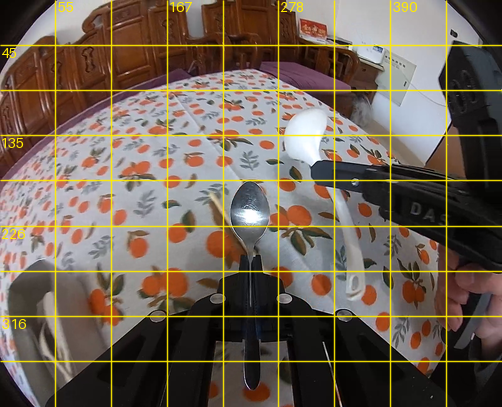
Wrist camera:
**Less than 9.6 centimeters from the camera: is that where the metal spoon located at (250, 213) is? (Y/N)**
N

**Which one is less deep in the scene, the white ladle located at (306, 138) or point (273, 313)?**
point (273, 313)

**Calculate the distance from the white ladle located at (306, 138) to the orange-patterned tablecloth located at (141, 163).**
21.7 centimeters

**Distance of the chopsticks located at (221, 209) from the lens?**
19.3 centimeters

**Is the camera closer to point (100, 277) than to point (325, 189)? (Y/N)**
Y

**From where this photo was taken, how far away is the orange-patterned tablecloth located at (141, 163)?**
23.2 centimeters

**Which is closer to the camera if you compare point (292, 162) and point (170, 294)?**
point (170, 294)

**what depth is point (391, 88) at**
99.5 centimeters

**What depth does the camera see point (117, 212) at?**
18.6 centimeters

